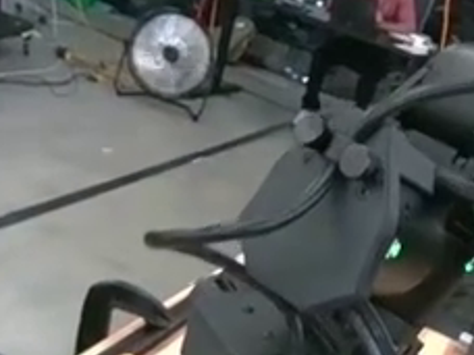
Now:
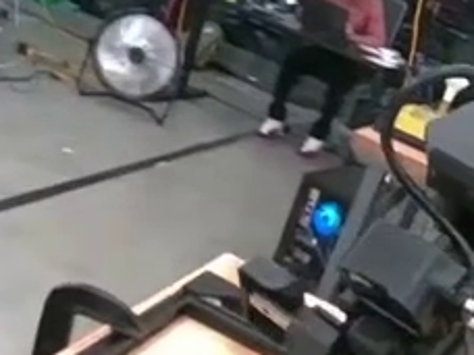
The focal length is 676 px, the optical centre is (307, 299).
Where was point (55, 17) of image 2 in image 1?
[91, 20]
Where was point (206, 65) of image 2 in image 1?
[240, 60]
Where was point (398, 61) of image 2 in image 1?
[429, 46]
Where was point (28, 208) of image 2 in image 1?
[71, 208]
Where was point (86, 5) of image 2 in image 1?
[121, 5]
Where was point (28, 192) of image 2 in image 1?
[70, 192]
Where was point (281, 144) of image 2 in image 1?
hidden
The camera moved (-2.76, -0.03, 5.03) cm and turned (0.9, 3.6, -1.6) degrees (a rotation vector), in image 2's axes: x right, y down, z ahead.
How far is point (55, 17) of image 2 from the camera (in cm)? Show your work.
Match in image 1: (91, 20)
Lens distortion: small
Without the rotation = (91, 20) rotated by (-0.9, -3.6, 1.6) degrees = (53, 20)
Disparity in y = 20 - 17 = 3 px, too small to triangulate
Depth ≈ 499.4 cm
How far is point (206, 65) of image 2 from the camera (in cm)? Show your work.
Match in image 1: (240, 60)
Lens distortion: small
Without the rotation = (240, 60) rotated by (-0.9, -3.6, 1.6) degrees = (204, 68)
Disparity in y = 68 - 65 = 3 px, too small to triangulate
Depth ≈ 522.4 cm
